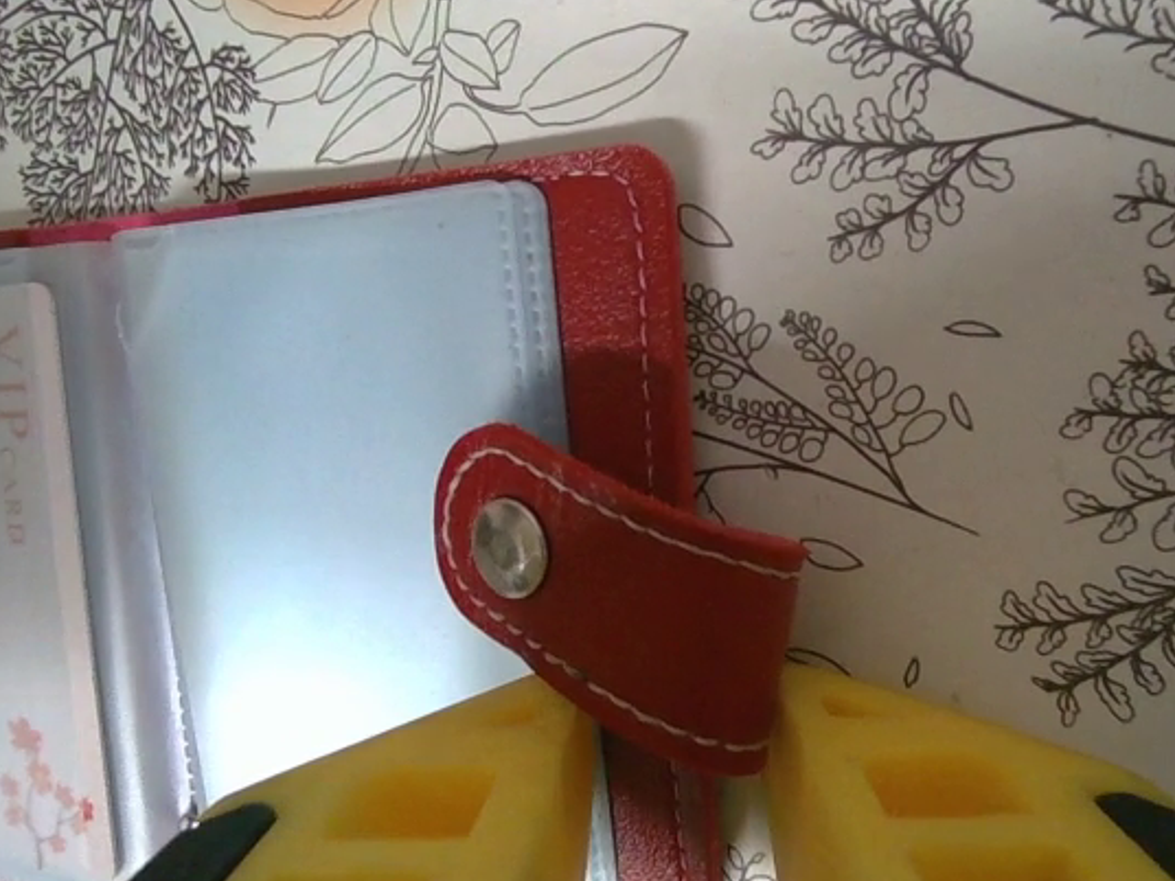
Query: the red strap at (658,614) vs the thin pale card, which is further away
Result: thin pale card
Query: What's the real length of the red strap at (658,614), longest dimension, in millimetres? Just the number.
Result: 36
